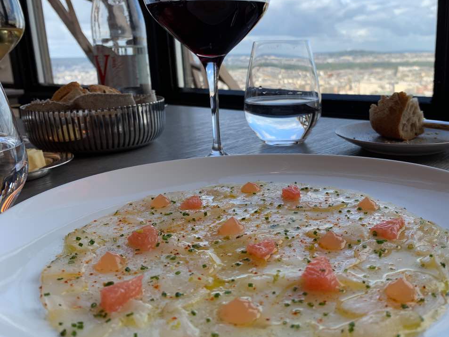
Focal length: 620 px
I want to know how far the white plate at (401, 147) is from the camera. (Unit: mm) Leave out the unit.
683

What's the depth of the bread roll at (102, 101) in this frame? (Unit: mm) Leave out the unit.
740

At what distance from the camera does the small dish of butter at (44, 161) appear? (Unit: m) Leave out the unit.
0.661

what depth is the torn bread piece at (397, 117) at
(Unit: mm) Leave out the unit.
735

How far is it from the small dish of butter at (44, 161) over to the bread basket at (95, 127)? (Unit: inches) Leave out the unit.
3.3

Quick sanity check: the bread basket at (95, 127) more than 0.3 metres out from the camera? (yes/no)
Yes.

